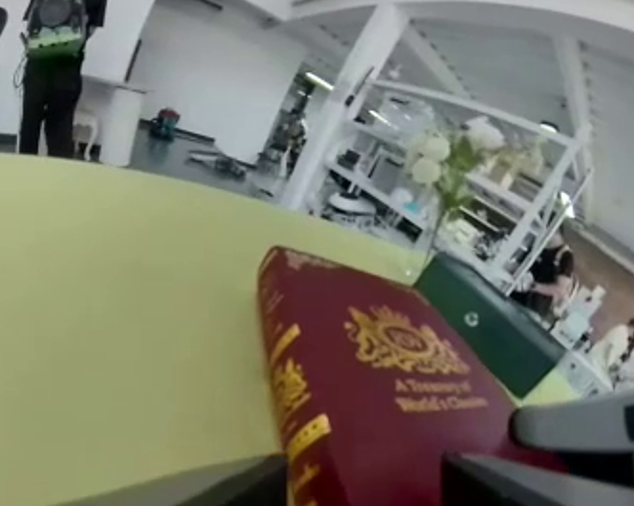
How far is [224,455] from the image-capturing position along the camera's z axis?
12.0 cm

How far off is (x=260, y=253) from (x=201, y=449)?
0.250 m

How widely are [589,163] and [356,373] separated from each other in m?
4.476

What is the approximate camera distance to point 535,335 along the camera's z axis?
30.3cm

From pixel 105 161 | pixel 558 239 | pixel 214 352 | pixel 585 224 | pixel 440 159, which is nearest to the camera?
pixel 214 352

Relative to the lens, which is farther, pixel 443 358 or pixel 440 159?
pixel 440 159

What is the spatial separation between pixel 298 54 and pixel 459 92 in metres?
3.251

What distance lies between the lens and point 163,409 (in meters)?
0.130

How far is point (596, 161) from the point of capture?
9.015ft

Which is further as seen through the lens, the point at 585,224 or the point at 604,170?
the point at 585,224

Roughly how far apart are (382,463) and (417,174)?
376 millimetres

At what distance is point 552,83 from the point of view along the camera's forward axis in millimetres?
2252

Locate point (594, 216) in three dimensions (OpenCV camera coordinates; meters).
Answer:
(5.395, -1.009, 4.229)

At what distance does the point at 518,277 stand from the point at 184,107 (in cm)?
561.5

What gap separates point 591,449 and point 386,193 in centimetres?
214.8

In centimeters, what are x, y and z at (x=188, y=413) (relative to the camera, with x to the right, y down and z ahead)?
(-7.2, 8.3, 13.4)

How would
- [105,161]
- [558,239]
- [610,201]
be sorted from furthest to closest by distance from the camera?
1. [610,201]
2. [105,161]
3. [558,239]

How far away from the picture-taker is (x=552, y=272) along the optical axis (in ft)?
6.179

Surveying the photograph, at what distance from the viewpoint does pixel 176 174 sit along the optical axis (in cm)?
299.2

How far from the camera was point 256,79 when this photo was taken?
17.188 feet

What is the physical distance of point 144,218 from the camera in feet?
1.002

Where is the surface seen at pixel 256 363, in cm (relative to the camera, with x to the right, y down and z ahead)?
(-4.3, 7.5, 18.8)

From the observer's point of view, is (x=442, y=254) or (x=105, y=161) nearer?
(x=442, y=254)
